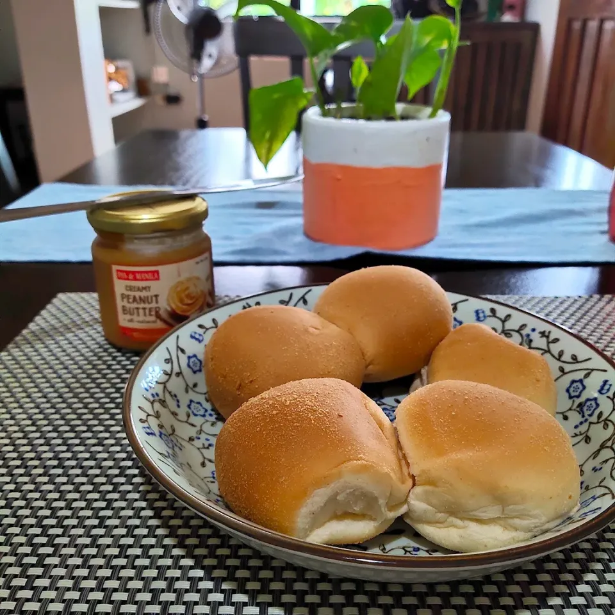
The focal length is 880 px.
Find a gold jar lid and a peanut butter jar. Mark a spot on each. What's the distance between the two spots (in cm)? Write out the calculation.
Gold jar lid: pixel (149, 216), depth ≈ 48.4 cm
Peanut butter jar: pixel (150, 268), depth ≈ 48.7 cm
Gap in the image plane ≈ 2.9 cm
Depth gap = 48.7 - 48.4 = 0.3 cm
Distance = √(gap in the image plane² + depth gap²) = √(2.9² + 0.3²) = 2.9 cm
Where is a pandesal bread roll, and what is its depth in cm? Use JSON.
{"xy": [313, 462], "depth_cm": 36.8}
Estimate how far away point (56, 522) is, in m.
0.40
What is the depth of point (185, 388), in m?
0.46
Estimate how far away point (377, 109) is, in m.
0.59
